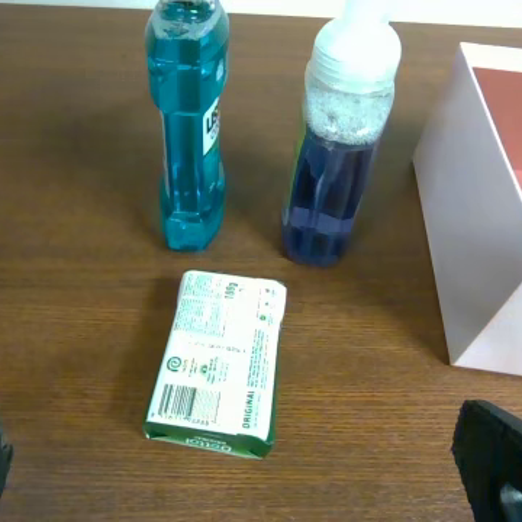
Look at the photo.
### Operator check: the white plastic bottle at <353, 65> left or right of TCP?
right

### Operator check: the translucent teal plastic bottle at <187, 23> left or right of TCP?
left

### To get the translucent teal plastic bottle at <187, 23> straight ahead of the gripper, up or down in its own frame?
up

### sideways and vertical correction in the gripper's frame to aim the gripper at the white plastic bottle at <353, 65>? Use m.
right by 0.053 metres, then up by 0.058 metres

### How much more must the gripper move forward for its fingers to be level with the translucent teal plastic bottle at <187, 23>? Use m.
0.157 metres

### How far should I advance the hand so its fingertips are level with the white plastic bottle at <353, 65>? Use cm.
15.9 centimetres

